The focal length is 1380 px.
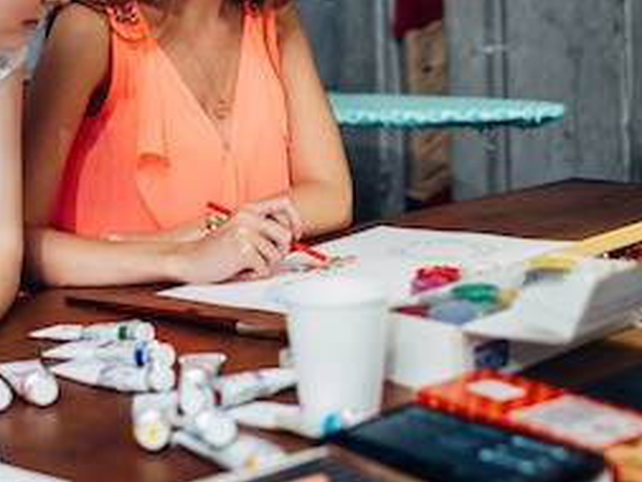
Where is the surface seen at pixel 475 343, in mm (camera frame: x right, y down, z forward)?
(112, 74, 1031)

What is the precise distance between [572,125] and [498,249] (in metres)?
1.77

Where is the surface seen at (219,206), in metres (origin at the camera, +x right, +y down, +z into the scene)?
(-0.14, -0.05, 1.89)

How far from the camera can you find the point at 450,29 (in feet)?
10.7

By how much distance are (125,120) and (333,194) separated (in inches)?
12.1

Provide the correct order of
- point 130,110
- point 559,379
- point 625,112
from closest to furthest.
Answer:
point 559,379 → point 130,110 → point 625,112

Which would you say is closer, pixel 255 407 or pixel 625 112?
pixel 255 407

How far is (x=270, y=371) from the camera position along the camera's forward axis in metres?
1.06

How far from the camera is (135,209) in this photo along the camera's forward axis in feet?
6.32

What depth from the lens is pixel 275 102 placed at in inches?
80.4

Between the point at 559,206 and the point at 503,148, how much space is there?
1.54m

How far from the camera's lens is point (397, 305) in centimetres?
109

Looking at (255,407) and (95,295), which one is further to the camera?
(95,295)

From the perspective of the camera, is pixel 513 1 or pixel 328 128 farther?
pixel 513 1

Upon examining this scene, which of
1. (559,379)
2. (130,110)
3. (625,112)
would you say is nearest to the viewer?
(559,379)

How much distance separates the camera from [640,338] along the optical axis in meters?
1.15

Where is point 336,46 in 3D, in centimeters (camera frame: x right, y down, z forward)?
(4, -49, 347)

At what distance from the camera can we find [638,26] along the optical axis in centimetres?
315

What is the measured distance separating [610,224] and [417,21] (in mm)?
1732

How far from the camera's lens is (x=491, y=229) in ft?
5.38

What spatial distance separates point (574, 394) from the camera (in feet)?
3.22

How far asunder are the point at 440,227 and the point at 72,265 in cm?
44

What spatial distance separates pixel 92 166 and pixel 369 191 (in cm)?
158
